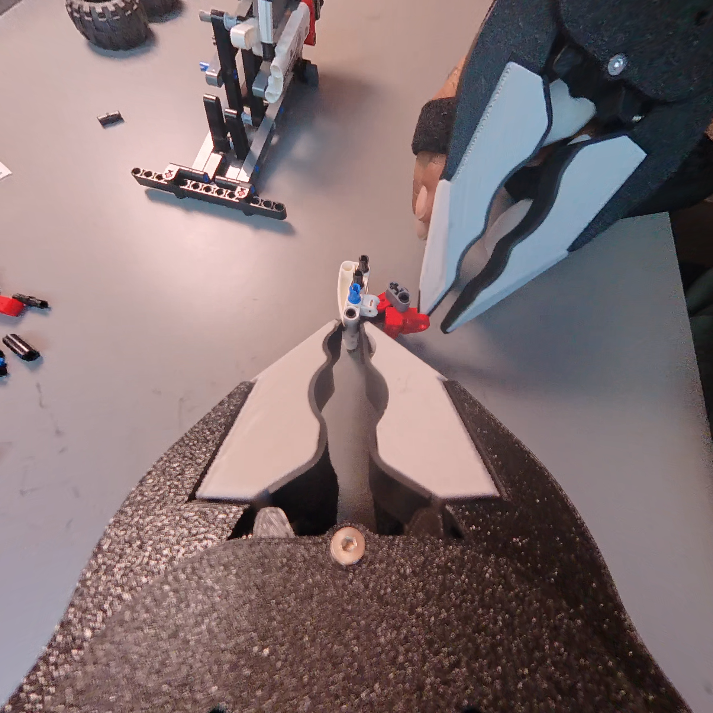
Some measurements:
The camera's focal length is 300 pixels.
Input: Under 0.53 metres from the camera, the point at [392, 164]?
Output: Yes.
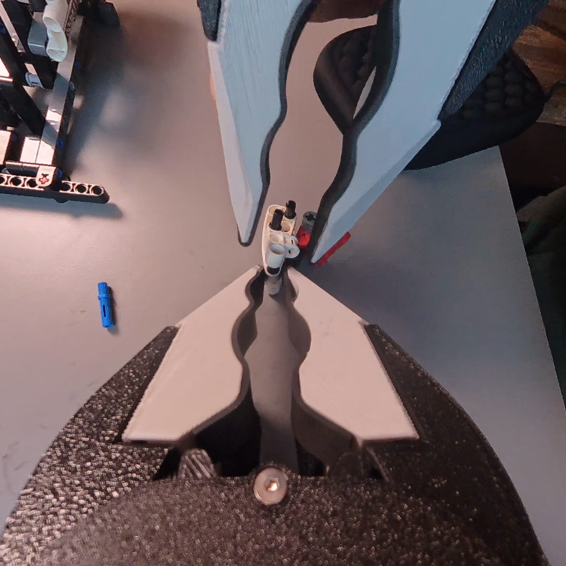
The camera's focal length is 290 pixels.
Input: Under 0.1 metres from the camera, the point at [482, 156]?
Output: No.
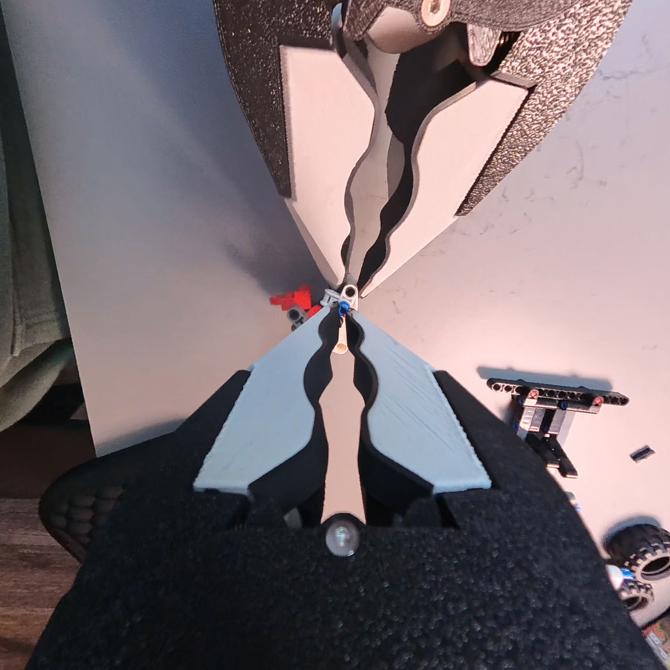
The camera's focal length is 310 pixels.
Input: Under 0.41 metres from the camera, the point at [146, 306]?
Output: Yes.
